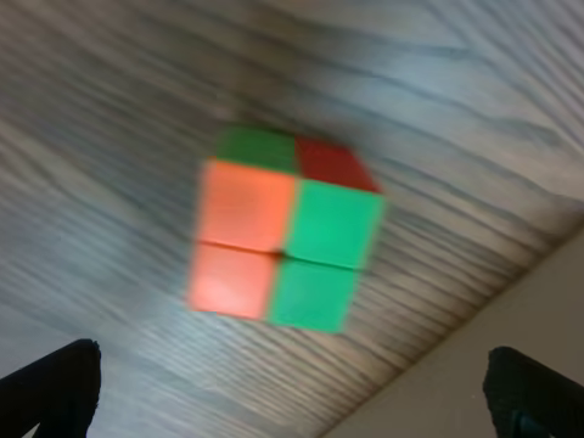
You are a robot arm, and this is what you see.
- I'm trying to figure out if the point at (4,22) or the point at (532,287) is closer to the camera. Which?
- the point at (4,22)
- The point at (248,112) closer than the point at (242,191)? Write 1 for yes and 0 for no.
- 0
- Camera distance of the point at (11,138) (centimetres)?
- 15.1 centimetres
